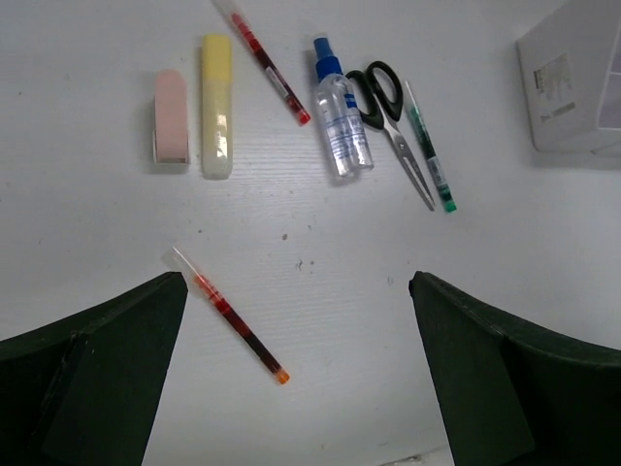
> Would pushing the red pen @ (278, 82) toward the scissors @ (384, 114) send it rightward in this image?
yes
> If the camera image is displayed rotated a half-turn, which side, left or right, would the scissors @ (384, 114) be on relative to the red pen @ (278, 82)?
left
